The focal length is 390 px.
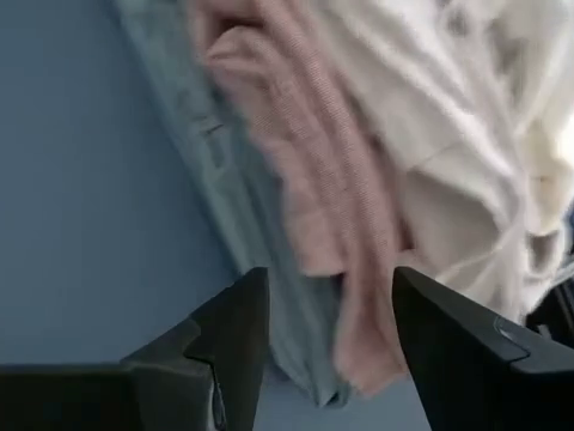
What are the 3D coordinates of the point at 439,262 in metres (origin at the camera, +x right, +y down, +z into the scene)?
(0.057, 0.018, 0.143)

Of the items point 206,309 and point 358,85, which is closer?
point 206,309

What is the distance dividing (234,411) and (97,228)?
132mm

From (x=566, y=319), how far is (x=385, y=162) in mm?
789

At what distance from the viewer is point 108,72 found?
192 mm

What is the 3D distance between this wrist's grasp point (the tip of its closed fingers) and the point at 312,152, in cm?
5.8

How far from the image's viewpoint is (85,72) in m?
0.185

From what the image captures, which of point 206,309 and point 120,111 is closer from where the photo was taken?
point 206,309

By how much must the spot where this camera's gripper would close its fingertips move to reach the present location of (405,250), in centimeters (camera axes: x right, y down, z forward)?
(3.3, -0.7, 3.8)

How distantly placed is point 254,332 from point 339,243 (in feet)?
0.242

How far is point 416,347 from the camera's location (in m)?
0.089

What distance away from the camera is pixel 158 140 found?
0.669ft

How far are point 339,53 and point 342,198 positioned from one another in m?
0.053

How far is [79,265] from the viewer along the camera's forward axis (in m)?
0.167

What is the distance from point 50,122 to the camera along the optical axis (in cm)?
17.1

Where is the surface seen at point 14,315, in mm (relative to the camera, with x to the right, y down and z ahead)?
(-104, 38, 149)

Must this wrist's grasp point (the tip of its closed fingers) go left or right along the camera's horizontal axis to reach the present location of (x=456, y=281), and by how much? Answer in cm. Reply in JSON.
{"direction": "right", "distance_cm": 5.1}

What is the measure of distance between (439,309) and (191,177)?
16.4 centimetres

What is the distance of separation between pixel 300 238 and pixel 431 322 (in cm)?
7.8

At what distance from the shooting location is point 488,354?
61 mm

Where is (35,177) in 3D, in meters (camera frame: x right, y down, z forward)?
(-0.106, -0.016, 0.164)

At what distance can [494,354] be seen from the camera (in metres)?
0.060

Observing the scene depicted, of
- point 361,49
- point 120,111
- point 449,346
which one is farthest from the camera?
point 120,111

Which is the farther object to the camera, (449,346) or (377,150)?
(377,150)

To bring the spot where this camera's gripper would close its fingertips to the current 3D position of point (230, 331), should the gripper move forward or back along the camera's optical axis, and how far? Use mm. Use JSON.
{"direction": "back", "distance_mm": 40}

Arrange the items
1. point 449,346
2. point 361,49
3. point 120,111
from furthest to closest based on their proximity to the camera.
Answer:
point 120,111 > point 361,49 > point 449,346

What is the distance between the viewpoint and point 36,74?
171 millimetres
